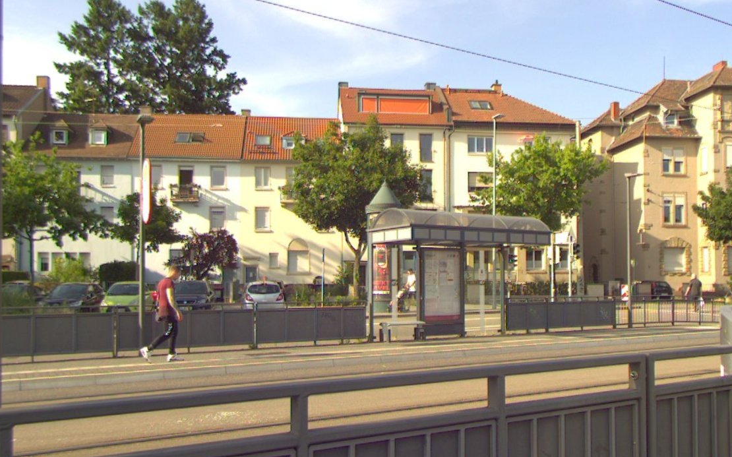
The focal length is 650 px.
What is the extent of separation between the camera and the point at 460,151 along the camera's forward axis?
50.2 metres

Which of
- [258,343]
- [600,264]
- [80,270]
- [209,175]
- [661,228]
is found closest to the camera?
[258,343]

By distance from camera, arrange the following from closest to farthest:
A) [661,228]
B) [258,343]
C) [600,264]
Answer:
[258,343] < [661,228] < [600,264]

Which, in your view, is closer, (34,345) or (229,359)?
(229,359)

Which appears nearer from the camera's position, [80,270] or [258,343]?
[258,343]

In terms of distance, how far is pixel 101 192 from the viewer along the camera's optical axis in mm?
47171

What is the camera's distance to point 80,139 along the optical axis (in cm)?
4807

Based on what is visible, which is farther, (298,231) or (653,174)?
(653,174)

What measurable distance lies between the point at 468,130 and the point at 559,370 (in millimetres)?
41500

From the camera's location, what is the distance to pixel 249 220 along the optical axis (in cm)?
4827

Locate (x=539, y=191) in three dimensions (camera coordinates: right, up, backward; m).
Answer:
(10.54, 2.16, -39.65)

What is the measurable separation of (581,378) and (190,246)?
104 feet

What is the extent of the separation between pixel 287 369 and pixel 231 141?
40414mm

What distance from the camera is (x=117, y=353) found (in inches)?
467

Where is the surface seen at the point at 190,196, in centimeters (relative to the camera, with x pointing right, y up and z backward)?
(-1272, 224, -4752)

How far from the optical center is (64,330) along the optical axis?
1213 cm

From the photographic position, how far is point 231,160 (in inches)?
1907

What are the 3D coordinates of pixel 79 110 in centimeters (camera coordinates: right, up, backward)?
(-2251, 891, -5172)

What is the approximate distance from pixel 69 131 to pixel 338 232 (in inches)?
842

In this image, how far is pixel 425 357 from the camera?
12316 millimetres

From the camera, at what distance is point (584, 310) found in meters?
19.3

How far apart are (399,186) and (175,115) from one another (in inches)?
873

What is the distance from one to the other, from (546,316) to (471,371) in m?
8.61
